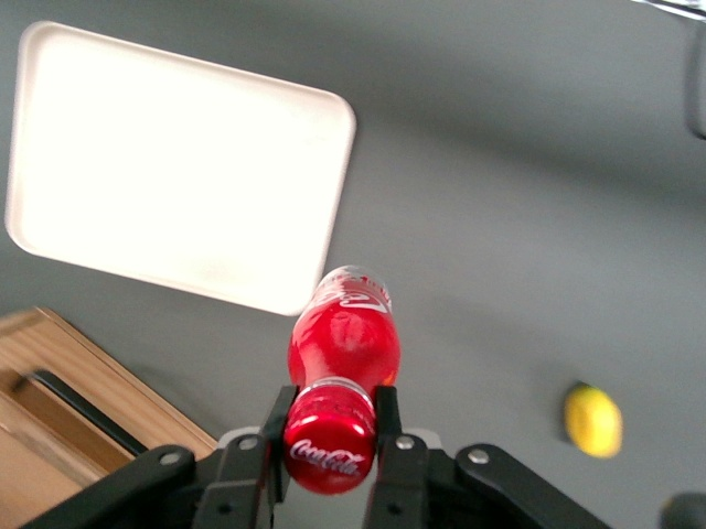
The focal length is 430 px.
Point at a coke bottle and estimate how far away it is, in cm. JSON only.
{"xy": [344, 344], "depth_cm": 15.7}
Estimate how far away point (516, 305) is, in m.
0.52
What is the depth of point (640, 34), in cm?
46.8
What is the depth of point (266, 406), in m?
0.55
